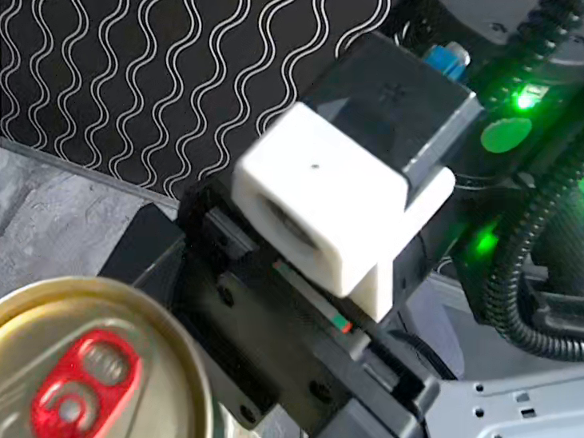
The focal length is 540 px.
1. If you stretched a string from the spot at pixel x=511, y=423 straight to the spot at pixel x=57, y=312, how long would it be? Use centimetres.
approx. 39.7 centimetres
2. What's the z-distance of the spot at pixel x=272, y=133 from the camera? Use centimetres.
approx. 12.2 centimetres
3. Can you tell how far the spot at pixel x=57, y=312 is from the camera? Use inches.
approx. 4.2 inches
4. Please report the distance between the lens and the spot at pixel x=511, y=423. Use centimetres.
approx. 43.6 centimetres
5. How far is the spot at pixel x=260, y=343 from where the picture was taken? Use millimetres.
approx. 178 millimetres
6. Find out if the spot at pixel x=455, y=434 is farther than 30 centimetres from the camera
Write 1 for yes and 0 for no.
1
